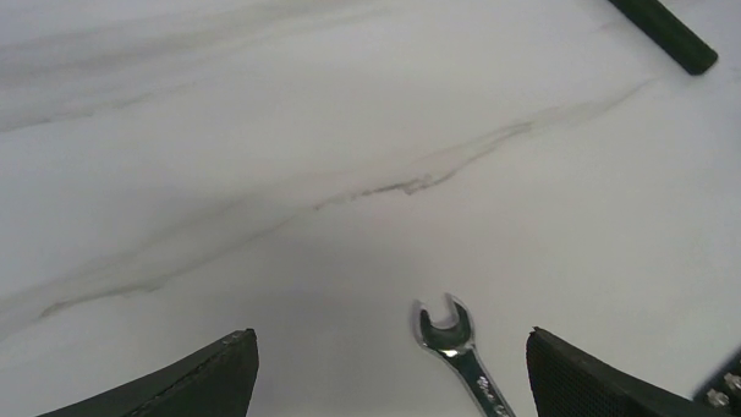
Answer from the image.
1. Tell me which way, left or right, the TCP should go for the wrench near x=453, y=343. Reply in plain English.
The side of the gripper that the wrench near x=453, y=343 is on is the right.
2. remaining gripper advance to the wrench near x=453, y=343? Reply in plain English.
In the pointing direction, the distance still to close between the jaws and the wrench near x=453, y=343 is 0.041 m.
